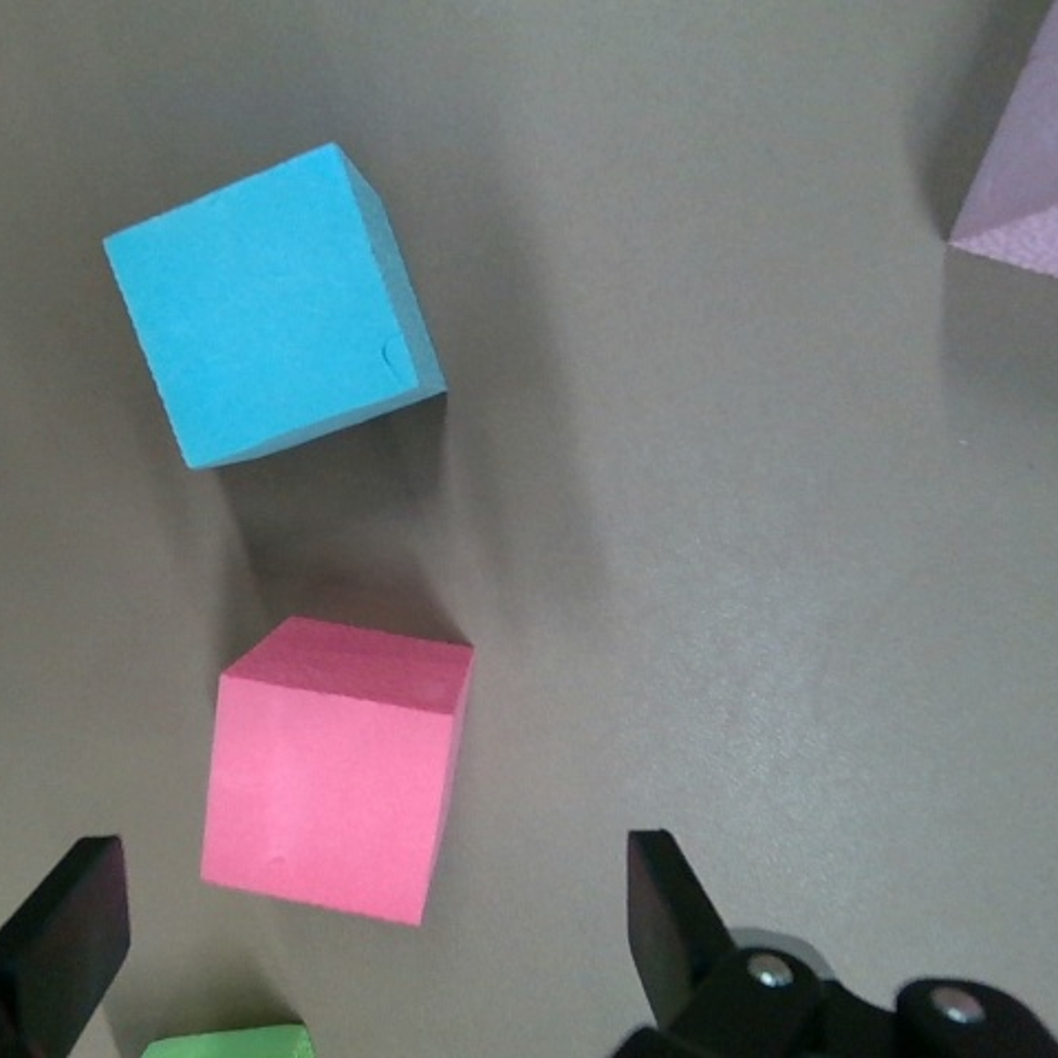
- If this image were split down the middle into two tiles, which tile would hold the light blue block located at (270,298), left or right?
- Left.
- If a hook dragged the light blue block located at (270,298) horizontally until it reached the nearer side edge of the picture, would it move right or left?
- Left.
